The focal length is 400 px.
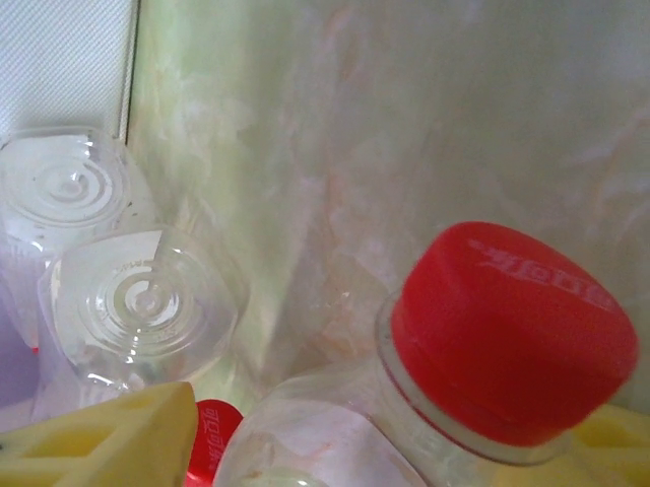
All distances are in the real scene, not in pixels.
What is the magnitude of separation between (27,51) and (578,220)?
20.0cm

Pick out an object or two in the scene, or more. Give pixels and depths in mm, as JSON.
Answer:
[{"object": "red-capped bottle", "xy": [508, 325], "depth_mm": 46}]

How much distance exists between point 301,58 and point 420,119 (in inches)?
1.77

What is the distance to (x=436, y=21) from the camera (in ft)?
0.286

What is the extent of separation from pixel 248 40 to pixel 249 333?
113 millimetres

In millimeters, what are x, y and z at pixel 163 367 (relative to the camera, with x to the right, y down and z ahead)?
(-54, 41, 130)

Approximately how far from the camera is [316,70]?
0.113 meters

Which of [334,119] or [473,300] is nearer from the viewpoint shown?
[473,300]

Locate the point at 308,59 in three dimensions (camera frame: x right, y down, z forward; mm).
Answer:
(-6, -54, 115)

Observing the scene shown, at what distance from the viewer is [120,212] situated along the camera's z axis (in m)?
0.158

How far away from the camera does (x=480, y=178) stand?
88 mm

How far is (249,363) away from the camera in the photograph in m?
0.174

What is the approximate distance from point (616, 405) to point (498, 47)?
7.6cm

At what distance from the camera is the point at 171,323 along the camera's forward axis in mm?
138

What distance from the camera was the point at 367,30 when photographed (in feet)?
0.326

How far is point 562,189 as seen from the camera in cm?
7.7

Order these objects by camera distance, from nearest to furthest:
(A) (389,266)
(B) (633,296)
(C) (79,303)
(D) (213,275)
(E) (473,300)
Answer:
1. (E) (473,300)
2. (B) (633,296)
3. (A) (389,266)
4. (C) (79,303)
5. (D) (213,275)

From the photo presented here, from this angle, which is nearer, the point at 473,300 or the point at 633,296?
the point at 473,300
